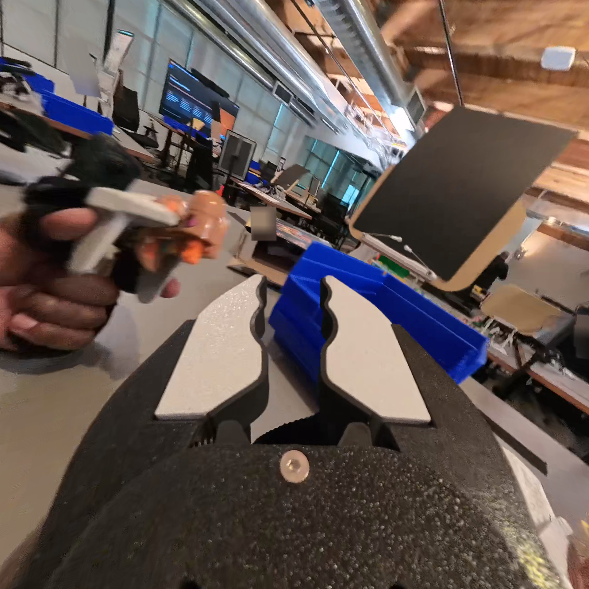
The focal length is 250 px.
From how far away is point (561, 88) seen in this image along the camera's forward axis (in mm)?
3154

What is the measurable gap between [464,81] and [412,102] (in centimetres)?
89.2

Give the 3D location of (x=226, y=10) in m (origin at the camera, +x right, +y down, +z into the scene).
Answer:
(-1.158, -4.818, 4.193)

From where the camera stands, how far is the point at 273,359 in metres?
0.327

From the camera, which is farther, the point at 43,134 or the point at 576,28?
the point at 576,28

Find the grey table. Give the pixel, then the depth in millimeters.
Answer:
(48, 414), 171 millimeters

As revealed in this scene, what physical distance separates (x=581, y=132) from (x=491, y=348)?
4416 mm

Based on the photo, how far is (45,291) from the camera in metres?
0.174

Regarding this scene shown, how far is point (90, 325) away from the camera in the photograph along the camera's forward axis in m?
0.191

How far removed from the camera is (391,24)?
10.727ft

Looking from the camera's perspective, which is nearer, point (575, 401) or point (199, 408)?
point (199, 408)

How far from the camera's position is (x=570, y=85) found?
3.088m

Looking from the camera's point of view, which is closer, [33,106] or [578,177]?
[33,106]

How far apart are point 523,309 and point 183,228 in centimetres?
196.4

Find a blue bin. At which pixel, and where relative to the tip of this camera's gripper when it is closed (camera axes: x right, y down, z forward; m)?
[420,325], offset (0.241, 0.068, 0.327)

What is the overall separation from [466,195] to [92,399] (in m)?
0.748

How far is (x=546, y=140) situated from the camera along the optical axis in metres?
0.553

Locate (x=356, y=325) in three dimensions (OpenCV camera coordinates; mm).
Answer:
(23, 12, 93)

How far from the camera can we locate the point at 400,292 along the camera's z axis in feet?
1.658
